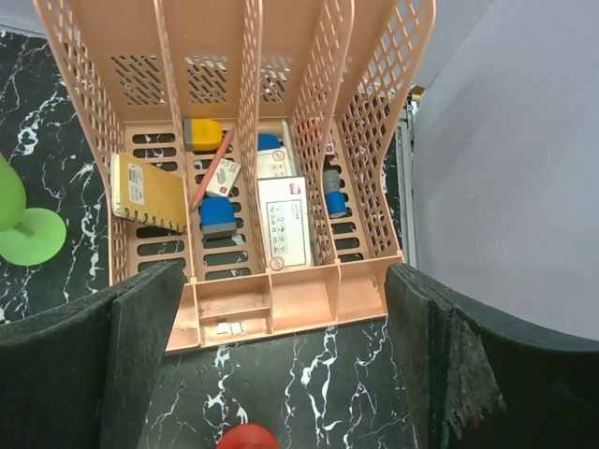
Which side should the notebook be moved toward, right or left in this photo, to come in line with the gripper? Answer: Right
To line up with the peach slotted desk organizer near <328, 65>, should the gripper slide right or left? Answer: Right
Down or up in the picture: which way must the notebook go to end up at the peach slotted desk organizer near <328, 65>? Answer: Up
